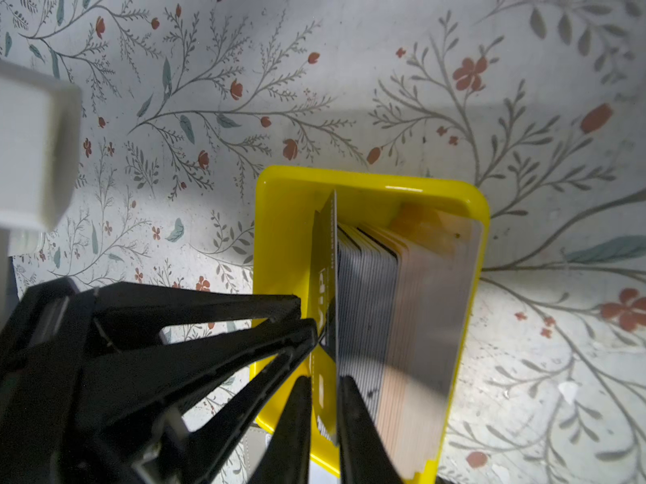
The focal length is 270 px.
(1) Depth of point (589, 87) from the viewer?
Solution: 0.098 m.
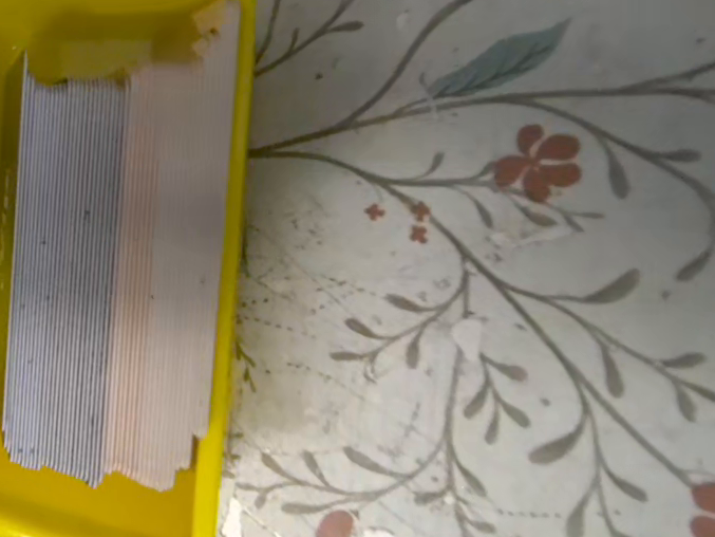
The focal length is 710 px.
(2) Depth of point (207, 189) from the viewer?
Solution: 0.144 m.
